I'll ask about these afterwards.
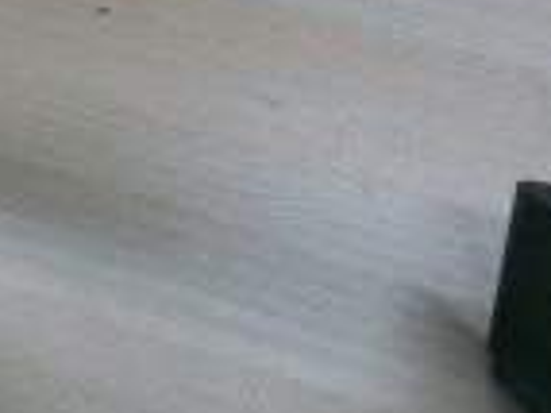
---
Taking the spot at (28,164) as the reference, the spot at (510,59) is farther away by 1in.
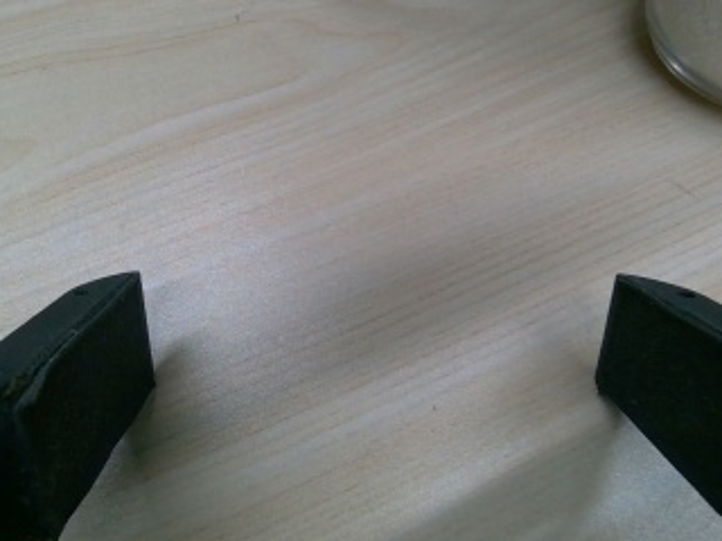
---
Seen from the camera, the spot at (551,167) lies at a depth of 5in.
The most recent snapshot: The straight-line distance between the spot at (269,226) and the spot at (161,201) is 1in.
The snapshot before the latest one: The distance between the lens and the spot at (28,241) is 4in.
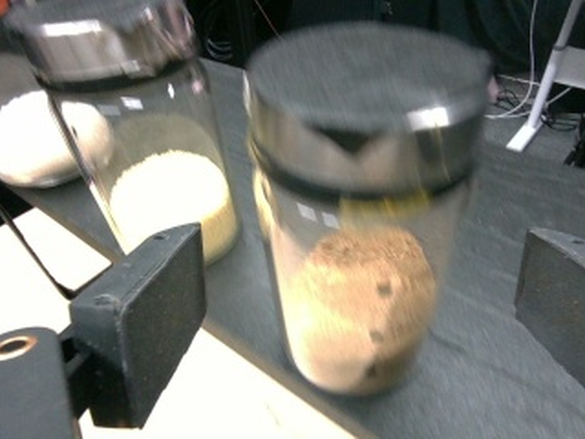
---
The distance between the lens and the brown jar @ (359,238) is 3in.
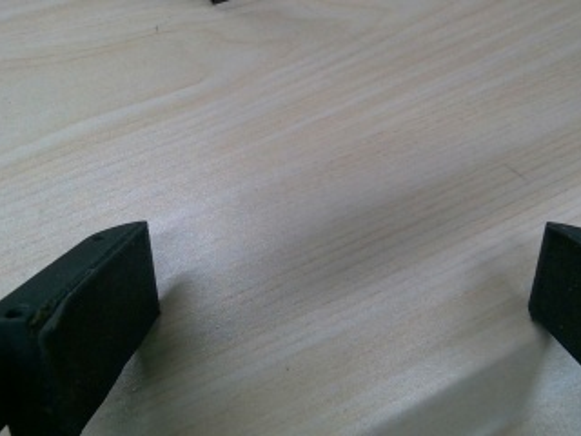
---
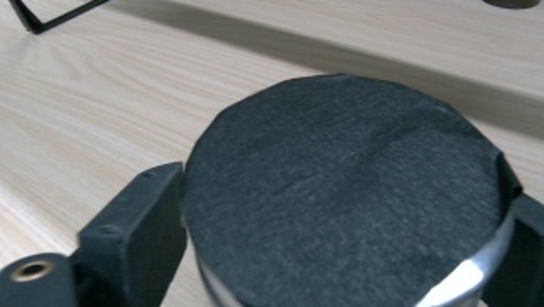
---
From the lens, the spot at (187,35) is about 13in away.
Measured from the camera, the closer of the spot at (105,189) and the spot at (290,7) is the spot at (105,189).
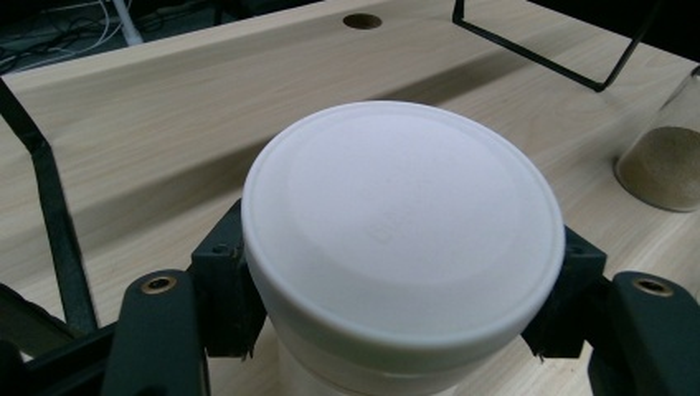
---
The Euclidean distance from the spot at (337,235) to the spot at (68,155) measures 12in.
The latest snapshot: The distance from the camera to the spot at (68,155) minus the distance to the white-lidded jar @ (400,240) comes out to 8in.
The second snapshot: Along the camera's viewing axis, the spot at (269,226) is 5in out.
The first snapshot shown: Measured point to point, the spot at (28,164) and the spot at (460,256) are 2in apart.
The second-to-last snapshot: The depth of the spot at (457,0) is 13in.
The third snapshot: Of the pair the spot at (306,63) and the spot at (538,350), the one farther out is the spot at (538,350).
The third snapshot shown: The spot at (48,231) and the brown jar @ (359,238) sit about 23in from each other.
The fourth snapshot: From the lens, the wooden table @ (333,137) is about 5in away.
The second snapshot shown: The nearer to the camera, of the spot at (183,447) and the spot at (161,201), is the spot at (183,447).
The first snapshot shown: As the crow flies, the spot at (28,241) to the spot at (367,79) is 2in.
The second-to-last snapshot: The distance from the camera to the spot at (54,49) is 13in.
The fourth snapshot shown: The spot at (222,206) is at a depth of 4in.
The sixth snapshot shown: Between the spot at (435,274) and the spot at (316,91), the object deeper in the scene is the spot at (316,91).
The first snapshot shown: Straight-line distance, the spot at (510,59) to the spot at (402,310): 2in.
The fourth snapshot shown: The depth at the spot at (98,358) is 3in.
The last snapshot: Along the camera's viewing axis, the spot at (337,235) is 3in out.
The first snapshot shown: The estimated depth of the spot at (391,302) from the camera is 4in.
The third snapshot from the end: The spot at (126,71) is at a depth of 5in.
